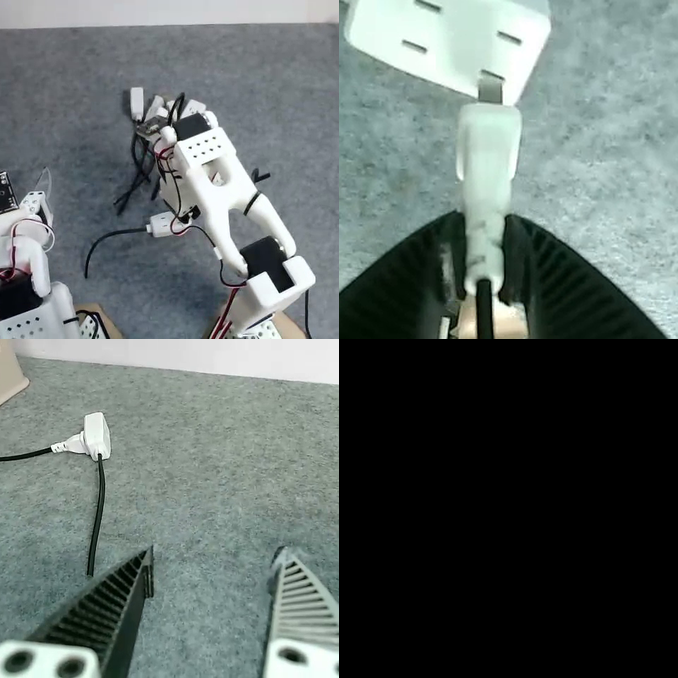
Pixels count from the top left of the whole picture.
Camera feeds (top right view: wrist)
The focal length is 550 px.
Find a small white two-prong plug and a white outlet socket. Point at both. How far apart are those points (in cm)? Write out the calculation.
Small white two-prong plug: at (487, 157), depth ~ 12.3 cm
White outlet socket: at (441, 20), depth ~ 13.7 cm
Difference across the image ~ 3.6 cm
Depth difference = 13.7 - 12.3 = 1.4 cm
Distance = sqrt(difference across the image**2 + depth difference**2) = sqrt(3.6**2 + 1.4**2) = 3.9 cm
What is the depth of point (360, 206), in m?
0.207
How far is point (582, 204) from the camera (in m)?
0.201
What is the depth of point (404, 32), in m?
0.139
